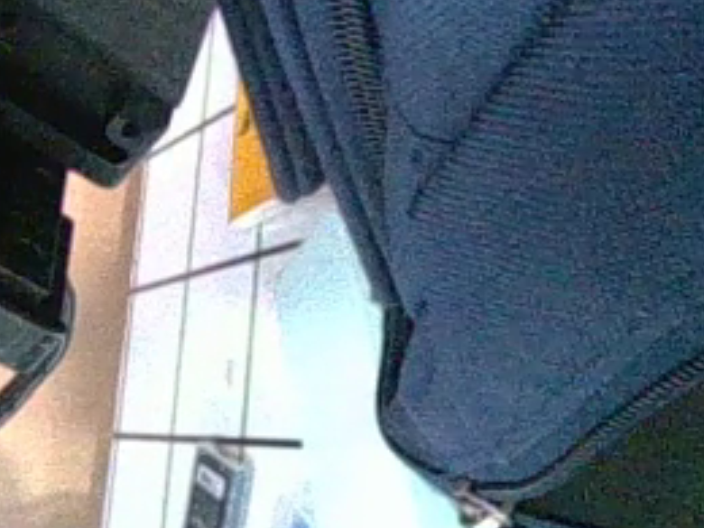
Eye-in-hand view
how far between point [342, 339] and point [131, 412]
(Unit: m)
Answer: 0.318 m
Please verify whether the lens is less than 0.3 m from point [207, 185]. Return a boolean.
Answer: False
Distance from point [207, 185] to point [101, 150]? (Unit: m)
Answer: 0.515 m
